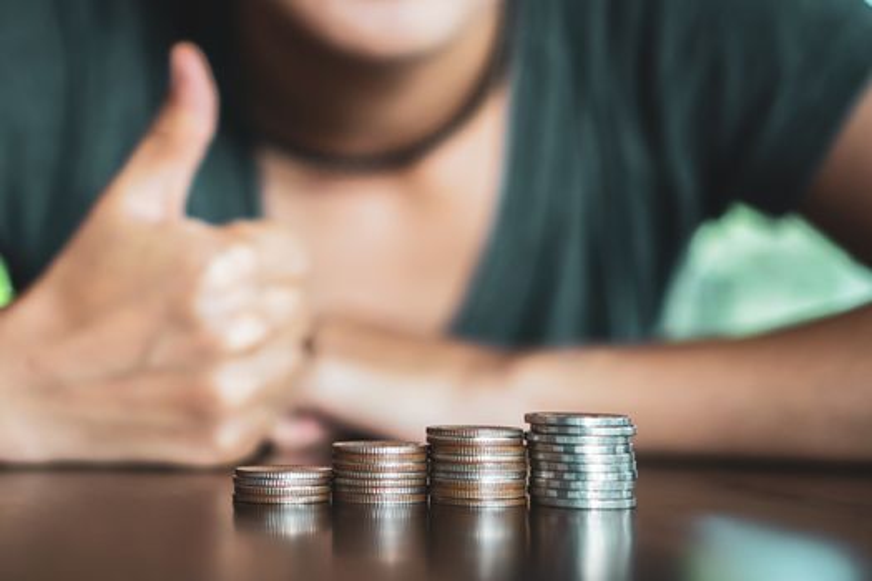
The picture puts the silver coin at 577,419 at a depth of 35 cm.
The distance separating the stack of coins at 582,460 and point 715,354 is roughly 13 cm.
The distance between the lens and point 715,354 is 46 cm.
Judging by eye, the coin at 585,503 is 35 cm from the camera.
